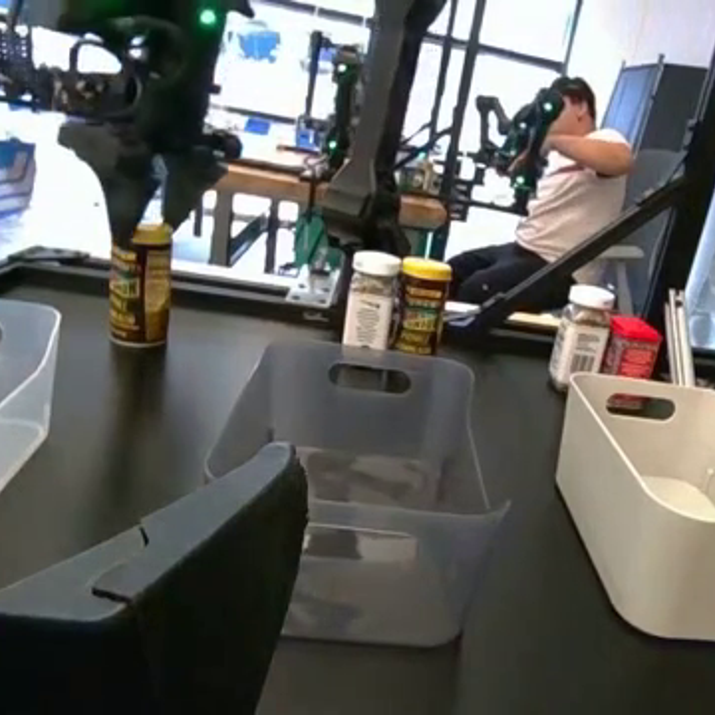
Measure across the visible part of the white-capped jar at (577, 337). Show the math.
True size ≈ 5.0 cm
Edges: (559, 332), (605, 345)
Size in pixels = sqrt((605 - 559)^2 + (345 - 332)^2) = 48 px
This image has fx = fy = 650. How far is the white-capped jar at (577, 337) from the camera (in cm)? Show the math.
Depth = focal length * true size / size in pixels = 650 * 5.0 / 48 = 67.7 cm
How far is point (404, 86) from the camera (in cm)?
65.2
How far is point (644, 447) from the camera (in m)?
0.554
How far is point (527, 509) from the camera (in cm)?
48.2
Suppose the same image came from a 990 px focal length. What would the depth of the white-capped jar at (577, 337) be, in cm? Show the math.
Depth = focal length * true size / size in pixels = 990 * 5.0 / 48 = 103.1 cm
